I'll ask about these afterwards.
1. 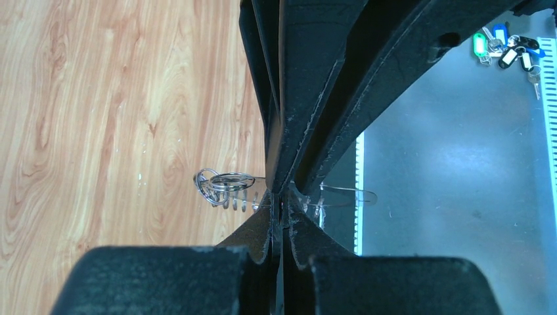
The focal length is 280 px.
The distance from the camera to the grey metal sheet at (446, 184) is 467mm.
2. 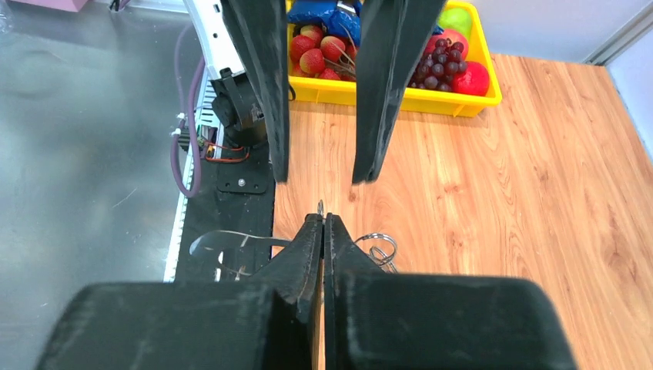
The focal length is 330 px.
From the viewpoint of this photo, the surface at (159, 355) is 30mm away.
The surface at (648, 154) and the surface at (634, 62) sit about 209mm from each other.
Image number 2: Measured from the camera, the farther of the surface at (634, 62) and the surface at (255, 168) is the surface at (634, 62).
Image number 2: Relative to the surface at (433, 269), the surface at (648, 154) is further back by 162mm.
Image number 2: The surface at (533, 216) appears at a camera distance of 535mm.
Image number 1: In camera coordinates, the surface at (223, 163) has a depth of 439mm.
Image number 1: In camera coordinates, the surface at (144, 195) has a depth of 420mm.
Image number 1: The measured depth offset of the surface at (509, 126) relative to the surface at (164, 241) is 85mm.
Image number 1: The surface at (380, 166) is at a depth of 461mm.
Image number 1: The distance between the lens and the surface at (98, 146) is 425mm.
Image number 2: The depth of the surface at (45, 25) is 547mm.
